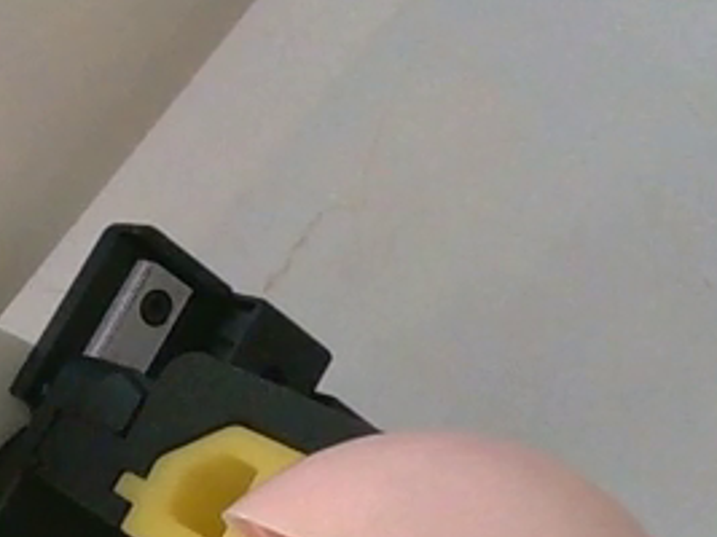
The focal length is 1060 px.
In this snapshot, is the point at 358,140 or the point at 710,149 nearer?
the point at 710,149

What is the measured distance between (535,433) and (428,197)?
130 mm

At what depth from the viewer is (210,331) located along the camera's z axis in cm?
17.2

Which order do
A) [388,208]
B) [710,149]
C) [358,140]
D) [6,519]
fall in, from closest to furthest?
[6,519]
[710,149]
[388,208]
[358,140]

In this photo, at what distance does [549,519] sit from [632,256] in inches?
11.63

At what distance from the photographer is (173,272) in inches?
6.65

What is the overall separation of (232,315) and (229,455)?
0.05 m

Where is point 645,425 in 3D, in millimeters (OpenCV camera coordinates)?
(86, 48, 332)

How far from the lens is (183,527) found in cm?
12.7

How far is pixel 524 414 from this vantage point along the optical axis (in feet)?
1.19

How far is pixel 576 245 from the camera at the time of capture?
0.39 m

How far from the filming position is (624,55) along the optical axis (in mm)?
423

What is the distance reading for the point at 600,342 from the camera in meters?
0.36

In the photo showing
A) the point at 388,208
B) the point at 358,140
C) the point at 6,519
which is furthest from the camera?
the point at 358,140

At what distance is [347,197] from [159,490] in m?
0.36

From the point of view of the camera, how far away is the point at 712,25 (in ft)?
1.32

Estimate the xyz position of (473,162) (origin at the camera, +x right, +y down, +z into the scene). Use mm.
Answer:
(44, -41, 444)

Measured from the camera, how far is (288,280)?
48.1 centimetres

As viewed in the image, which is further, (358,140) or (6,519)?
(358,140)

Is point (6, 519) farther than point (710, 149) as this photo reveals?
No

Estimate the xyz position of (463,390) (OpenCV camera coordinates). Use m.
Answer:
(0.036, 0.044, 0.383)

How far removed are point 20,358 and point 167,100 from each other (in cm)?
57.6

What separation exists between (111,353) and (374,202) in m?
0.32
